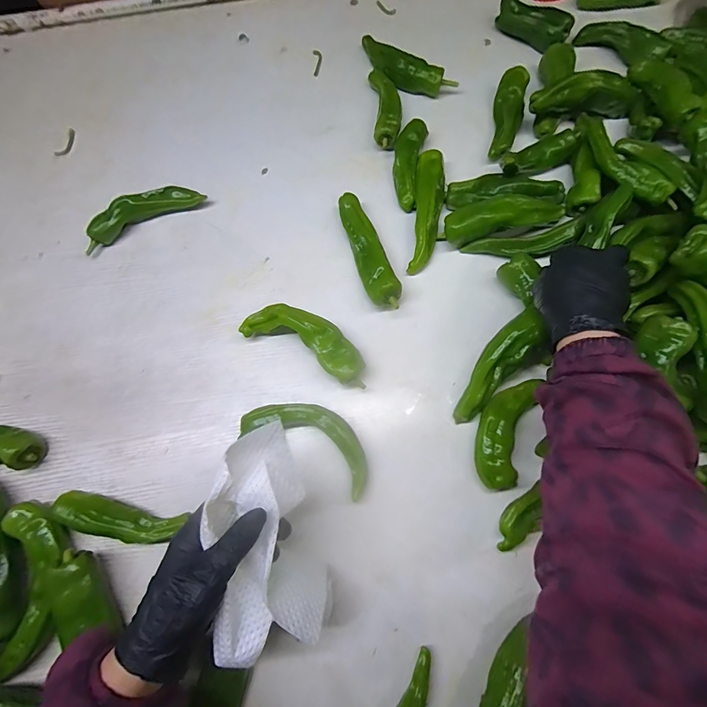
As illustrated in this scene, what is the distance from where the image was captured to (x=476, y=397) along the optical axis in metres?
0.372

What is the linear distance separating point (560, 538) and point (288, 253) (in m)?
0.415

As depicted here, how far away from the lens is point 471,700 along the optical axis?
0.329 metres

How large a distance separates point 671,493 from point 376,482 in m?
0.253

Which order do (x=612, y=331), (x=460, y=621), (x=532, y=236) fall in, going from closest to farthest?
(x=612, y=331)
(x=460, y=621)
(x=532, y=236)

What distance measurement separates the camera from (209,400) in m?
0.434

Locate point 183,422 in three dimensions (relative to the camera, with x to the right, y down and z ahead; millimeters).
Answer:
(-201, 82, 428)

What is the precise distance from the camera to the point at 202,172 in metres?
0.521

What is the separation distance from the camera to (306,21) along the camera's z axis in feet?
1.954

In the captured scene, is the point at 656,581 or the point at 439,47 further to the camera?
the point at 439,47

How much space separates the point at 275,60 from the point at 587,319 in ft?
1.977

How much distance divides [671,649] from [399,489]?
24.7cm

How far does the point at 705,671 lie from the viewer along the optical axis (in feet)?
0.498

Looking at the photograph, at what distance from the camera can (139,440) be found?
0.427 metres

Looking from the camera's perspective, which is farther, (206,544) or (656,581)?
(206,544)

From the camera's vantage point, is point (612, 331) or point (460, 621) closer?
point (612, 331)

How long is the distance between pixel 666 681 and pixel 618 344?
0.188 m

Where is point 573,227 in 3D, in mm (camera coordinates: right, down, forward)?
(254, -146, 419)

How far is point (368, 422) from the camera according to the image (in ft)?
1.338

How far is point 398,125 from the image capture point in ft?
1.601

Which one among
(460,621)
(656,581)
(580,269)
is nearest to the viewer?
(656,581)

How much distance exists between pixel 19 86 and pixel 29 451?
2.024ft

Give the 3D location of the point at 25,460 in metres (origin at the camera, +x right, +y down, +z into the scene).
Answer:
(-0.367, 0.120, 0.405)
